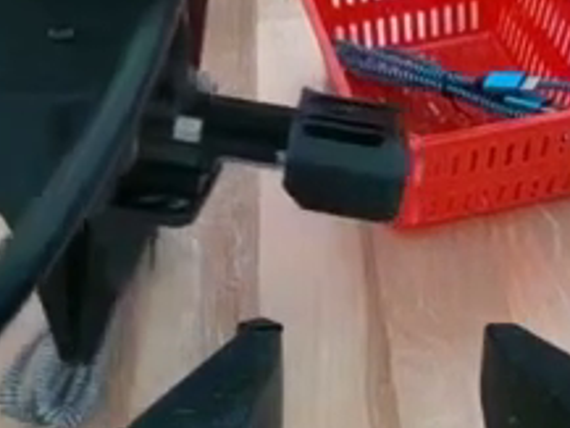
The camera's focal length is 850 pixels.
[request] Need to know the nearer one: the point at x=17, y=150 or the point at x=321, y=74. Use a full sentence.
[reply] Of the point at x=17, y=150 and the point at x=321, y=74, the camera is closer to the point at x=17, y=150.
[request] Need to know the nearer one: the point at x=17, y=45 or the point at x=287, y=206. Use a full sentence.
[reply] Of the point at x=17, y=45 and the point at x=287, y=206, the camera is closer to the point at x=17, y=45.
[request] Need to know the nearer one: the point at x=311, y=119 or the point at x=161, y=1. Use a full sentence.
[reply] Of the point at x=311, y=119 and the point at x=161, y=1, the camera is closer to the point at x=161, y=1.
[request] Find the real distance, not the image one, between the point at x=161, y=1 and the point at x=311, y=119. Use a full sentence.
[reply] The actual distance between the point at x=161, y=1 and the point at x=311, y=119 is close to 0.056 metres.
